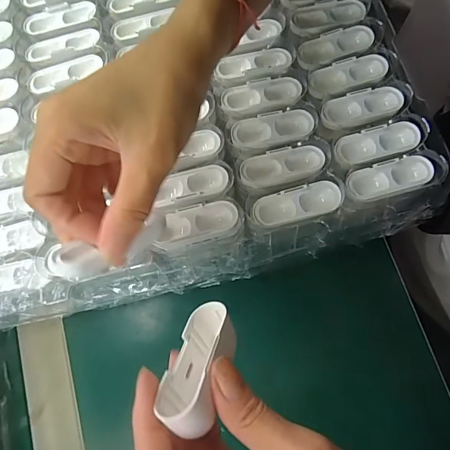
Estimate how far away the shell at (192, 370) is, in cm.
19.4
